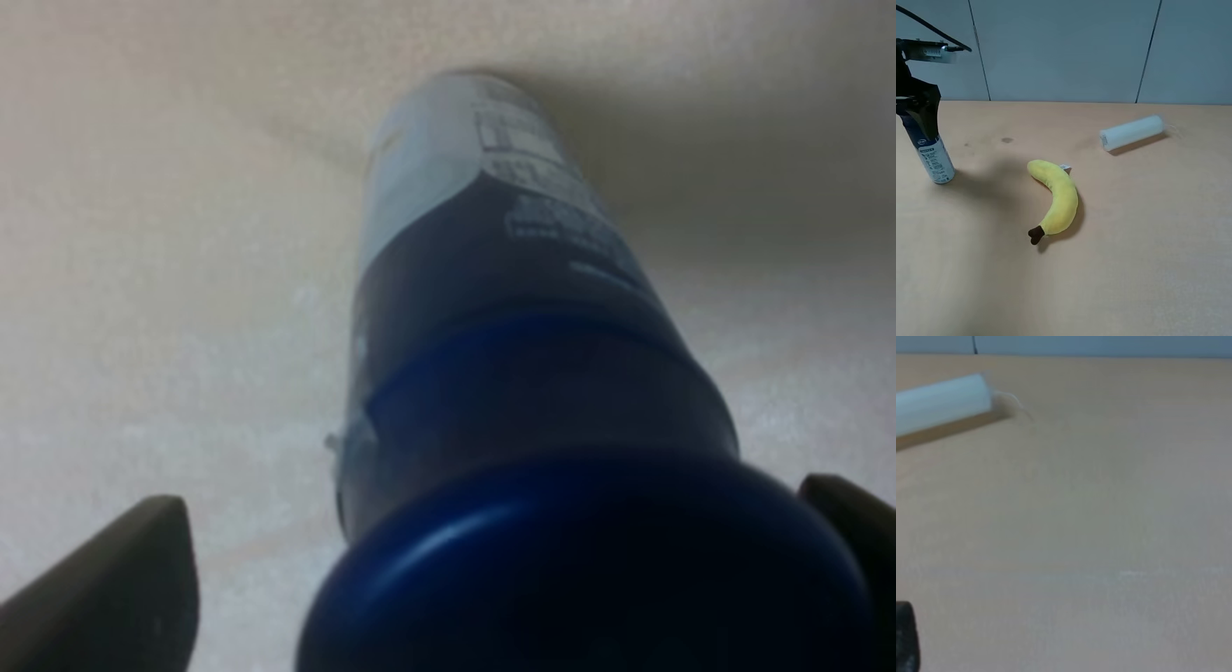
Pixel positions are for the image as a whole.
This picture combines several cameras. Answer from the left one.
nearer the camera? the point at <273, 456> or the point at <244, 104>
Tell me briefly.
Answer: The point at <244, 104>, by the look of it.
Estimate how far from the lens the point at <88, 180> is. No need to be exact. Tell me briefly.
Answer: Close to 24 cm.
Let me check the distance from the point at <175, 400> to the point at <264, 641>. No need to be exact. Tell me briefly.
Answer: Just about 10 cm.
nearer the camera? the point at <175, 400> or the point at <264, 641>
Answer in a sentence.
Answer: The closer one is the point at <175, 400>.
